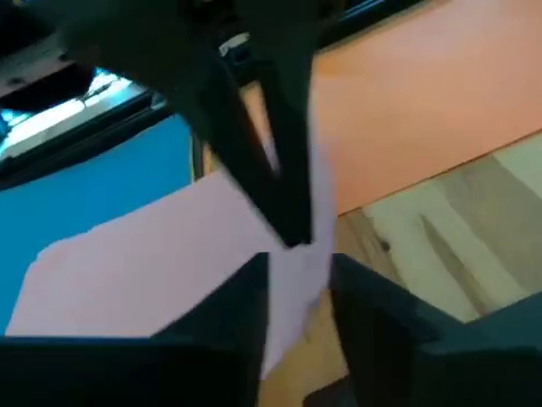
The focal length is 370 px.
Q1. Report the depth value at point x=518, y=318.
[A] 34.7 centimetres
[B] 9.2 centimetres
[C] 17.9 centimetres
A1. C

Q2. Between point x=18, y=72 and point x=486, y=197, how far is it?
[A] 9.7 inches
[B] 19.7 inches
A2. A

